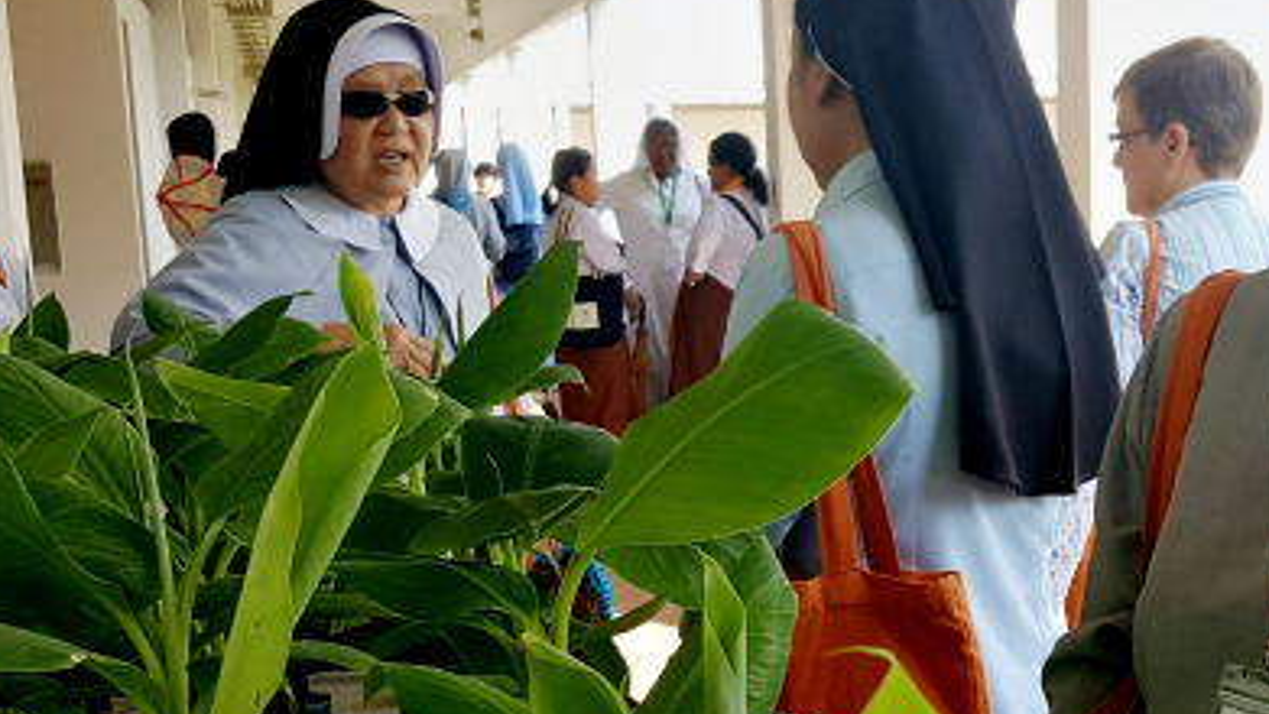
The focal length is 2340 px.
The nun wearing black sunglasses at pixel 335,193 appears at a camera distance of 8.3 feet.
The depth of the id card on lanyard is 4.3 feet.
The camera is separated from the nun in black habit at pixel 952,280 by 6.4 feet.
